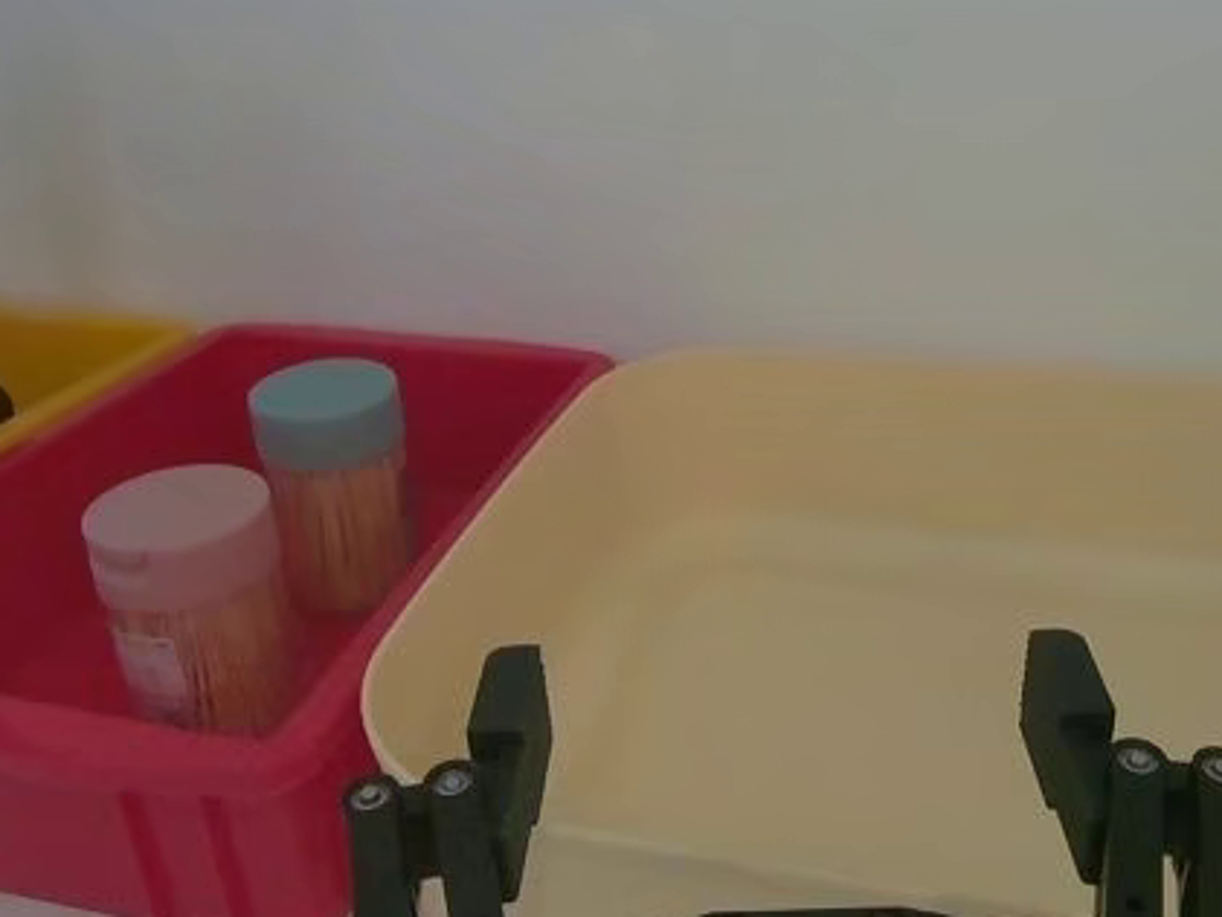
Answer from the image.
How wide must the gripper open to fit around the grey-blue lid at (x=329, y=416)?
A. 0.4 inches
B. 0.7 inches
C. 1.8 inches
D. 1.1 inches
C. 1.8 inches
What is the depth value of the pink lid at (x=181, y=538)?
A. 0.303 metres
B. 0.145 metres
A. 0.303 metres
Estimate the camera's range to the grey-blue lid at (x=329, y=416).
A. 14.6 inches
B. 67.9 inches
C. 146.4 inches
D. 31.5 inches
A. 14.6 inches
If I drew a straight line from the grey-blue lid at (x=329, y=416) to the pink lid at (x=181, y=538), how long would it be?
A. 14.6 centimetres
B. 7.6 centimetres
B. 7.6 centimetres
